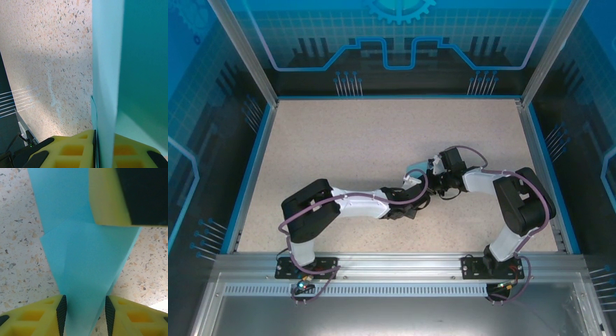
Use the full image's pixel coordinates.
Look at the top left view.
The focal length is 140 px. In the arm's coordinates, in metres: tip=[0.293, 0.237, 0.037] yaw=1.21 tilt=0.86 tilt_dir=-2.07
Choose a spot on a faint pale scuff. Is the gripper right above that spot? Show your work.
Faint pale scuff: pixel (50, 87)
Spot straight below the gripper: (118, 122)
Error right in the picture ≈ -0.146 m
Error up in the picture ≈ -0.013 m, after correcting for the viewing angle (in raw pixels, the point is above the landing spot)
Picture right, in the arm's axes = (cos(yaw), sin(yaw)) = (cos(1.21), sin(1.21)) = (0.353, 0.936)
Picture up, in the arm's axes = (-sin(yaw), cos(yaw)) = (-0.936, 0.353)
Move = error right · picture right + error up · picture up = -0.146 · (0.353, 0.936) + (-0.013) · (-0.936, 0.353) = (-0.039, -0.141) m
New position = tip + move = (0.293, 0.237) + (-0.039, -0.141) = (0.254, 0.096) m
Distance to move = √((-0.039)² + (-0.141)²) = 0.146 m
Lined up (within 0.02 m)? 0.146 ≥ 0.02, so no
